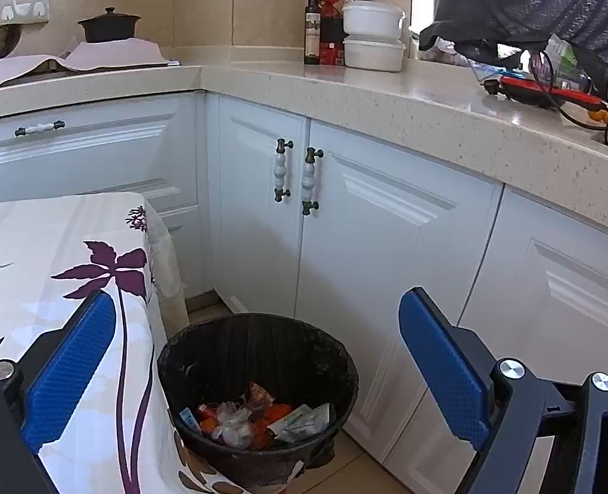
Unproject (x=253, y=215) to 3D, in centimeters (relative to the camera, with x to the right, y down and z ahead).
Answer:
(-11.1, -7.0, 81.0)

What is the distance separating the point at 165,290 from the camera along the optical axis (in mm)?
635

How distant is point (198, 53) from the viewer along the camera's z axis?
1040 millimetres

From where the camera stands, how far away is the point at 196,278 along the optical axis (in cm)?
110.1

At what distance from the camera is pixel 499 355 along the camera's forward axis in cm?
41.7

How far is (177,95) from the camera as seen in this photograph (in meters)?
0.790

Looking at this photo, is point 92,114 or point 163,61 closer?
point 92,114

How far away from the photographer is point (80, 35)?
949mm

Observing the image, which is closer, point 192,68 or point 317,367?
point 317,367

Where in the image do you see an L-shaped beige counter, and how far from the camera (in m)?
[466,118], 0.342 m

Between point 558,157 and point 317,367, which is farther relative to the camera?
point 317,367

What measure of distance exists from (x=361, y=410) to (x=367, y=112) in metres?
0.565

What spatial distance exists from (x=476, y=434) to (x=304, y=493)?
0.766m

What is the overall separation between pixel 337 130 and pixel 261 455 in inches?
17.90

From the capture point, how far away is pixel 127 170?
2.632 feet

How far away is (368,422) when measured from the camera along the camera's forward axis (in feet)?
2.248

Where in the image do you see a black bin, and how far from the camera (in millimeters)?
(257, 381), 594 millimeters

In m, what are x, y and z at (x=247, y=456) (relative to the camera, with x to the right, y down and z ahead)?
(-0.053, 0.232, 0.354)

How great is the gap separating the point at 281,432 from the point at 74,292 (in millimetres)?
355
